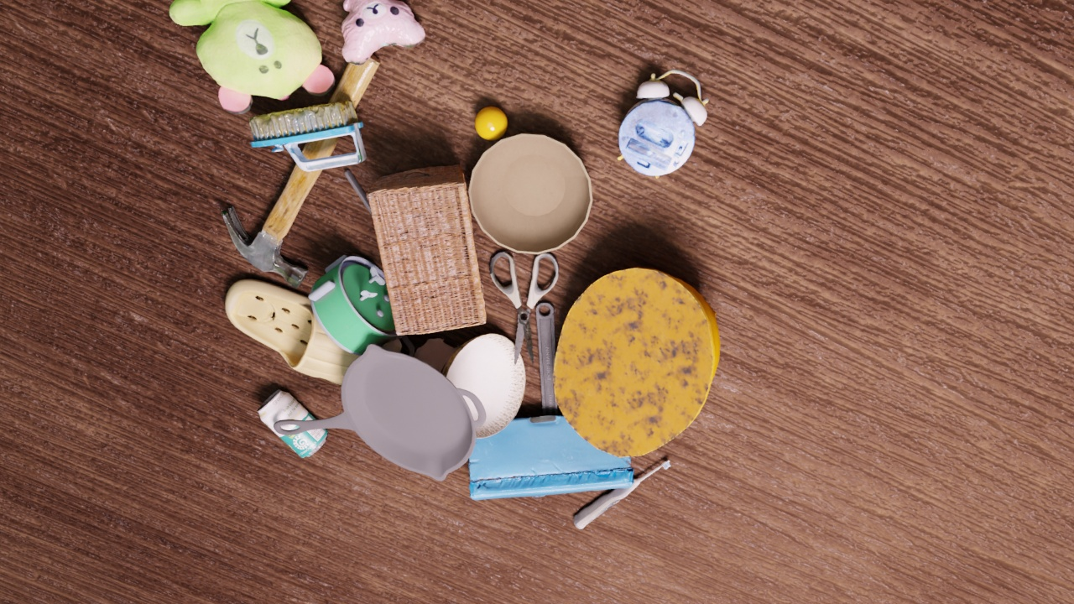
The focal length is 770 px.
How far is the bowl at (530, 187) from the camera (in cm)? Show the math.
Edges: (468, 194), (592, 194)
Actual size across the view: about 15.4 cm
Apparent size = 592 - 468 = 124 px
Distance = focal length * actual size / apparent size = 770 * 15.4 / 124 = 95.6 cm
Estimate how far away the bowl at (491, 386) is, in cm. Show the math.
Edges: (470, 340), (511, 421)
Actual size across the view: about 12.6 cm
Apparent size = sqrt((511 - 470)^2 + (421 - 340)^2) = 91 px
Distance = focal length * actual size / apparent size = 770 * 12.6 / 91 = 106.6 cm
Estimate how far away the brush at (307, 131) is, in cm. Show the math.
Edges: (250, 144), (363, 126)
Actual size across the view: about 13.9 cm
Apparent size = sqrt((363 - 250)^2 + (144 - 126)^2) = 114 px
Distance = focal length * actual size / apparent size = 770 * 13.9 / 114 = 93.9 cm
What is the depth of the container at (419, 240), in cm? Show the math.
Edges: (412, 169), (440, 332)
Actual size across the view: about 20.7 cm
Apparent size = sqrt((440 - 412)^2 + (332 - 169)^2) = 165 px
Distance = focal length * actual size / apparent size = 770 * 20.7 / 165 = 96.6 cm
